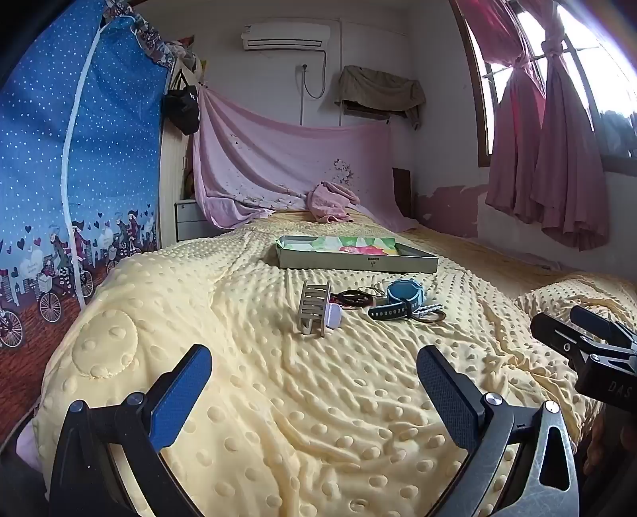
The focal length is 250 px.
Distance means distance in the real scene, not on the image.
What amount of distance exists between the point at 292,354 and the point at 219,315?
0.09 m

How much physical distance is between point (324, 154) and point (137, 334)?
80.25 inches

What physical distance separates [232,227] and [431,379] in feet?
5.12

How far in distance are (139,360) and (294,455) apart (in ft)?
0.37

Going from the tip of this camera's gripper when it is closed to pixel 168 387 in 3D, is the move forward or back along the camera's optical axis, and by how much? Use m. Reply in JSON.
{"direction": "back", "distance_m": 0.060}

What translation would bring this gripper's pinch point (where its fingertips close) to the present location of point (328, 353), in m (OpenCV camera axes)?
(0.014, 0.041, 0.105)

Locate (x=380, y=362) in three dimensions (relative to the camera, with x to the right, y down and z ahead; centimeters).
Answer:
(6.4, 8.3, 22.1)

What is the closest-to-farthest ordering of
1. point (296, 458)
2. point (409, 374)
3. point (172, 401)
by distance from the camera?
point (172, 401) → point (296, 458) → point (409, 374)

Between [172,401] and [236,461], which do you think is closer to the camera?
[172,401]

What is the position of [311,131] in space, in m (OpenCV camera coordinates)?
(-0.031, -1.231, 1.803)

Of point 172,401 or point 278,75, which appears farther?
point 278,75

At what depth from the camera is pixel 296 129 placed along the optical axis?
5.841 feet

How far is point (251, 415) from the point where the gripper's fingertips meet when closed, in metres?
0.07

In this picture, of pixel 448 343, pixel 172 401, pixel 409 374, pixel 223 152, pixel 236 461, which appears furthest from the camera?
pixel 223 152

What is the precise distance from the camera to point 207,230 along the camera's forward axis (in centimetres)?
151.0

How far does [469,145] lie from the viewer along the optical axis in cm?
121.6

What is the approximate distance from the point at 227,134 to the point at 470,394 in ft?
6.82

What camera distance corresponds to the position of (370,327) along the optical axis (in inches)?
10.91

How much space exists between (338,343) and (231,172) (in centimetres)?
170.3

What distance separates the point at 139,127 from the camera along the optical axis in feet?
2.49

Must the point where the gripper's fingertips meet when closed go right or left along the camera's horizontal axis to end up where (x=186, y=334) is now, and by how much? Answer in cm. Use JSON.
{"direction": "left", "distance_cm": 8.6}

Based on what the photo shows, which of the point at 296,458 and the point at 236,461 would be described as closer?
the point at 236,461

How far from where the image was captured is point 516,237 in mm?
962

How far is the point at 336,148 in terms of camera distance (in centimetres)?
186.1

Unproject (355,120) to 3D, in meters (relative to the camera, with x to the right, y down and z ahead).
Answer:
(0.360, -1.395, 1.837)

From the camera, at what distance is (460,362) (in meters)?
0.21

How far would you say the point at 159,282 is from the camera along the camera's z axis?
17.1 centimetres
